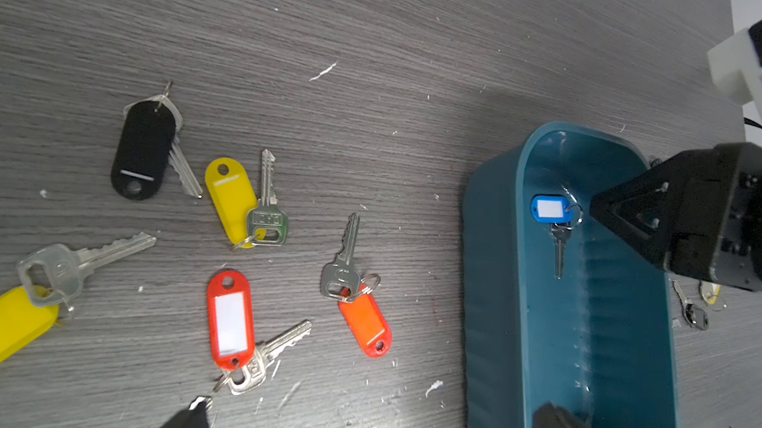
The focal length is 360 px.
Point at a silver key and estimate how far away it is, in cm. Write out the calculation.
Position in the image: (342, 277)
Endpoints: (338, 300), (349, 220)
Span in the image = sqrt((349 - 338)**2 + (300 - 220)**2) = 81 px
True span ~ 4.9 cm
Depth = focal length * true span / span in the image = 360 * 4.9 / 81 = 21.8 cm
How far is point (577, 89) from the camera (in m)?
0.36
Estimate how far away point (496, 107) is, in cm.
30.7
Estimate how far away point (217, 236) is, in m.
0.20
